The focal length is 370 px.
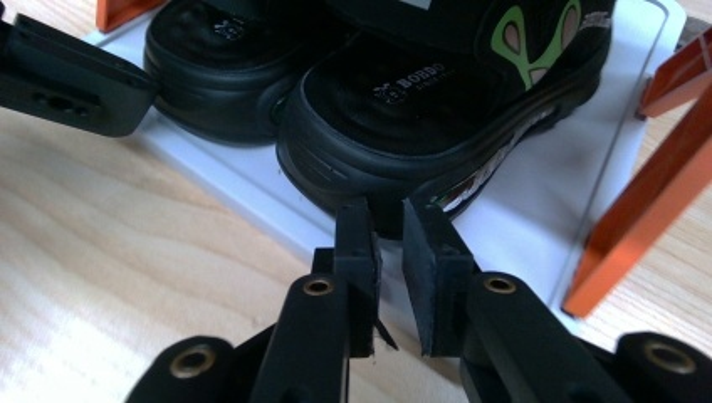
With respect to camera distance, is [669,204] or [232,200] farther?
[232,200]

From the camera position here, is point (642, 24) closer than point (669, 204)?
No

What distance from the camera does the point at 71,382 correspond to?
109mm

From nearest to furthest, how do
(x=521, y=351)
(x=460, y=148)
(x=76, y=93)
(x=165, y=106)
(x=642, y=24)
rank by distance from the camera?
(x=521, y=351) → (x=460, y=148) → (x=76, y=93) → (x=165, y=106) → (x=642, y=24)

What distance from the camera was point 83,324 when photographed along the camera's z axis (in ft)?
0.385

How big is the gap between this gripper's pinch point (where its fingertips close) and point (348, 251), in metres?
0.042

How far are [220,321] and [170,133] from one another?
0.081m

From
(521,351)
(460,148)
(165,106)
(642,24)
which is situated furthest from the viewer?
(642,24)

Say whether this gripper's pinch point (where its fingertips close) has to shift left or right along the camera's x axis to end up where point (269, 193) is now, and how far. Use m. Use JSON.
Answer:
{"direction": "left", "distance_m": 0.041}

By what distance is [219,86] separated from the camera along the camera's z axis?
129mm

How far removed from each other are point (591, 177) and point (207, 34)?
0.163 metres

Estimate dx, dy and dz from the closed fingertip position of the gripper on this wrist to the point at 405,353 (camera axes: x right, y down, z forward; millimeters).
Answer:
(7, 43, 5)

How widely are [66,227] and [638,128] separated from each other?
0.242 metres

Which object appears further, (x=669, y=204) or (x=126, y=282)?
(x=126, y=282)

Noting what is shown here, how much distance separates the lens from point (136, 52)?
17.6cm

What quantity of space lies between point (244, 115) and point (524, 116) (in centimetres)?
9.8

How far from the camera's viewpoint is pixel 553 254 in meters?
0.129

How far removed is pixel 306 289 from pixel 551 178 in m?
0.123

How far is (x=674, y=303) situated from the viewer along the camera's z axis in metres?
0.132

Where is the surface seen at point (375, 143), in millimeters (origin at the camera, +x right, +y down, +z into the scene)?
(5, -15, 93)

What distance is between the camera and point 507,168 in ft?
0.490

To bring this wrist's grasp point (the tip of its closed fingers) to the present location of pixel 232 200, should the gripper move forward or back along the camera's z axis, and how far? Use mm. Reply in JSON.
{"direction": "forward", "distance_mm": 25}

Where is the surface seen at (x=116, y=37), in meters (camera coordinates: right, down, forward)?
(-0.118, -0.081, 0.179)

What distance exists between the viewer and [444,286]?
2.83 inches

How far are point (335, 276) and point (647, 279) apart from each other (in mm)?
132

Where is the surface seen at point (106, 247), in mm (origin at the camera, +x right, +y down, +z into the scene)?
(-90, 17, 132)

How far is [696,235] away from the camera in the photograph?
147 mm
